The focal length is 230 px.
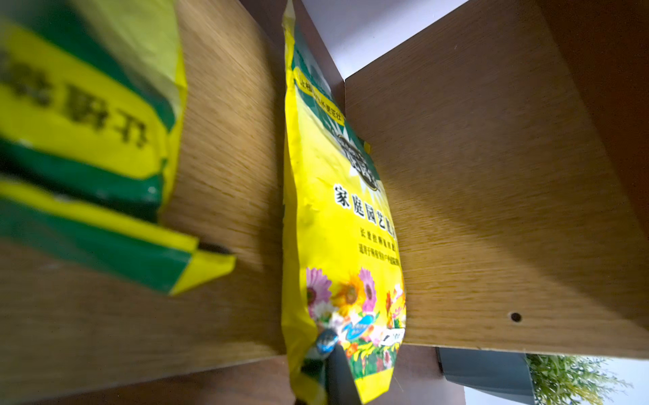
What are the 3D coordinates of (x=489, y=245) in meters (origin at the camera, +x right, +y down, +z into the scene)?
(0.105, 0.019, 0.145)

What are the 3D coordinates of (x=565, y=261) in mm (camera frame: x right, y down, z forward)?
(131, 24, 123)

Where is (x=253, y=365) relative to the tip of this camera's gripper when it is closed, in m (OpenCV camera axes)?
(-0.032, 0.014, 0.008)

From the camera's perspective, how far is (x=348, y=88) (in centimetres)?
26.0

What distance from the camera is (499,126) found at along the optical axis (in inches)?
6.30

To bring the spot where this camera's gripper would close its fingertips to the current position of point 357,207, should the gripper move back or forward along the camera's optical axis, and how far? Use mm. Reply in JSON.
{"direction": "forward", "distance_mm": 24}

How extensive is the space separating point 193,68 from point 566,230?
199 millimetres

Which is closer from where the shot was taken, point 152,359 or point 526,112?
point 152,359

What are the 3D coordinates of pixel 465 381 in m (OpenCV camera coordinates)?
(0.232, 0.257, 0.372)

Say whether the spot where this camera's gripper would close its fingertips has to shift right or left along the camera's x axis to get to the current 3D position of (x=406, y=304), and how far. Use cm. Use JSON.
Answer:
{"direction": "right", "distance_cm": 5.9}

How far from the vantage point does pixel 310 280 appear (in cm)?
8.7

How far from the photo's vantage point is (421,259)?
16.6 centimetres

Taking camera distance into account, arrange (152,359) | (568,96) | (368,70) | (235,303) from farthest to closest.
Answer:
(368,70) → (568,96) → (235,303) → (152,359)

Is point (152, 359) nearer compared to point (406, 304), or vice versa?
point (152, 359)

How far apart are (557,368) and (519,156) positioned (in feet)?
1.14

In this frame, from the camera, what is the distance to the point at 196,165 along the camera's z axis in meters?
0.08

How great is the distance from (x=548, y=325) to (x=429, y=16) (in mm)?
290

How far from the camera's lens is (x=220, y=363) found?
0.274 feet

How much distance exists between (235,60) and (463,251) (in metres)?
0.17

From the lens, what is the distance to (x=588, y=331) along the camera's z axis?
111 millimetres

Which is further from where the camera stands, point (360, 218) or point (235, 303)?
point (360, 218)

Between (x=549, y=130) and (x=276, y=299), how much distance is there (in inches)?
7.47

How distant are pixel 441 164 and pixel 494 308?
0.324 ft

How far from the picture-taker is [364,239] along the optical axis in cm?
11.7

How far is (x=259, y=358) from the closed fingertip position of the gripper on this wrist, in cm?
2.8

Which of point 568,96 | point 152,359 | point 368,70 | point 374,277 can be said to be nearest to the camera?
point 152,359

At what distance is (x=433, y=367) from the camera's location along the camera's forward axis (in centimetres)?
35.2
